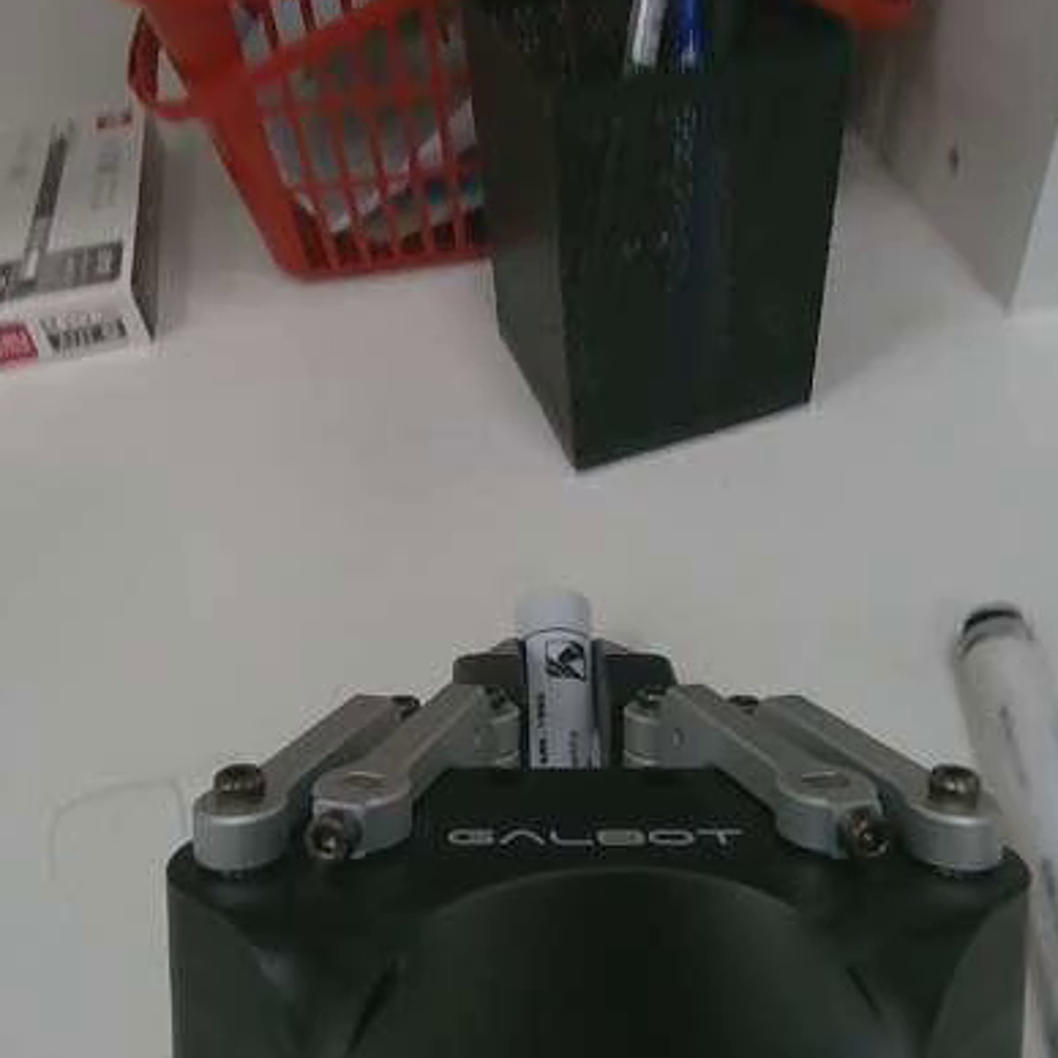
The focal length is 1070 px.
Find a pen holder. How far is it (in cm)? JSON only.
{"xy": [669, 233], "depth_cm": 24.9}
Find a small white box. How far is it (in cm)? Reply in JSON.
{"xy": [69, 241], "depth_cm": 36.7}
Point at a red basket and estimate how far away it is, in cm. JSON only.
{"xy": [361, 42], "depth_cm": 29.7}
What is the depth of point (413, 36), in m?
0.308
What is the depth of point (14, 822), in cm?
22.7
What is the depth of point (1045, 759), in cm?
20.1
